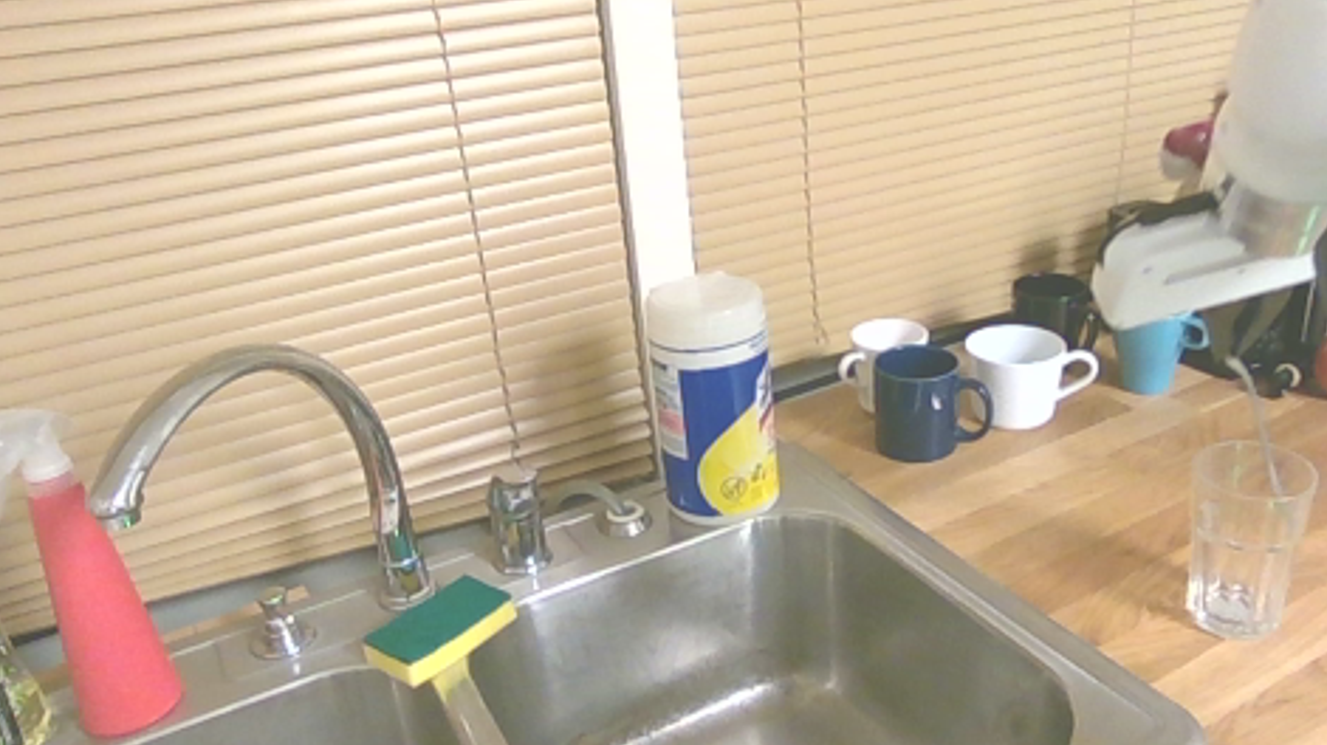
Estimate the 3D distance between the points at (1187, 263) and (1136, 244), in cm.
3.2
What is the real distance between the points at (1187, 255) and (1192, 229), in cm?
1.5
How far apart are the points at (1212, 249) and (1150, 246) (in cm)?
3.5
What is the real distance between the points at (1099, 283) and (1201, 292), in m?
0.06
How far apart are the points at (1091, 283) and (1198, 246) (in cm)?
7.6
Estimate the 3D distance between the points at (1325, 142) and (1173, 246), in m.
0.12
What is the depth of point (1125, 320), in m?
0.69
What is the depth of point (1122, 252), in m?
0.65
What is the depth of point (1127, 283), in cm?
65.2
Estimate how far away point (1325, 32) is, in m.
0.49
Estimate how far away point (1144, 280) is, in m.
0.65
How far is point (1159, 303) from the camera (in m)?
0.68
